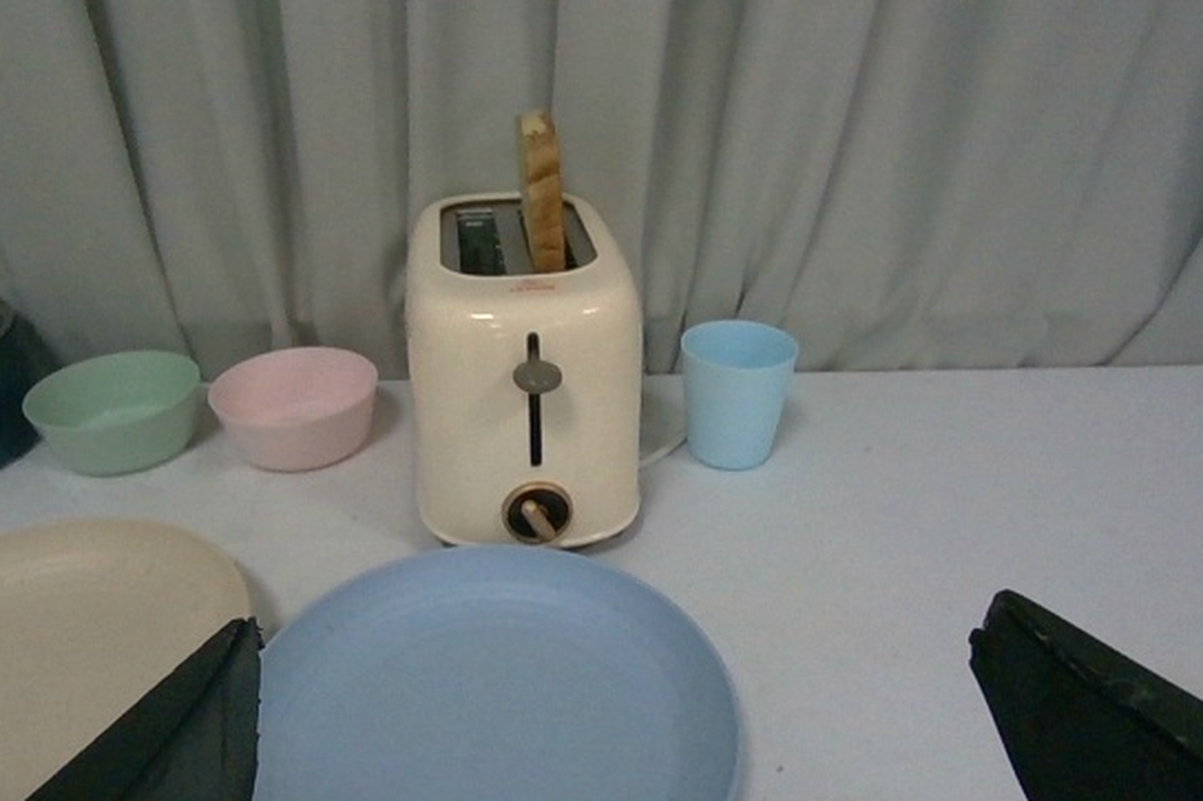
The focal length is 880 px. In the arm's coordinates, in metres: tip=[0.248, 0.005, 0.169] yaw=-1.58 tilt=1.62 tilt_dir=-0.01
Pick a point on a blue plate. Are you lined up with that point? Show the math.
Blue plate: at (487, 737)
Going straight down, the gripper lands: below the picture
Gap right in the picture ≈ -0.027 m
Gap up in the picture ≈ 0.214 m
Picture right, in the arm's axes = (cos(yaw), sin(yaw)) = (cos(-1.58), sin(-1.58)) = (-0.009, -1.000)
Picture up, in the arm's axes = (-sin(yaw), cos(yaw)) = (1.000, -0.009)
Move = gap right × picture right + gap up × picture up = -0.027 × (-0.009, -1.000) + 0.214 × (1.000, -0.009) = (0.214, 0.025) m
Target = tip + move = (0.248, 0.005) + (0.214, 0.025) = (0.462, 0.030) m
Distance to move = √(0.214² + 0.025²) = 0.215 m
Lined up (within 0.02 m)? 0.215 ≥ 0.02, so no
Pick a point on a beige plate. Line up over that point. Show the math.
Beige plate: at (3, 682)
Going straight down, the gripper lands: below the picture
Gap right in the picture ≈ -0.271 m
Gap up in the picture ≈ 0.251 m
Picture right, in the arm's axes = (cos(yaw), sin(yaw)) = (cos(-1.58), sin(-1.58)) = (-0.009, -1.000)
Picture up, in the arm's axes = (-sin(yaw), cos(yaw)) = (1.000, -0.009)
Move = gap right × picture right + gap up × picture up = -0.271 × (-0.009, -1.000) + 0.251 × (1.000, -0.009) = (0.253, 0.269) m
Target = tip + move = (0.248, 0.005) + (0.253, 0.269) = (0.501, 0.274) m
Distance to move = √(0.253² + 0.269²) = 0.369 m
Lined up to begin with (within 0.02 m)? 0.369 ≥ 0.02, so no
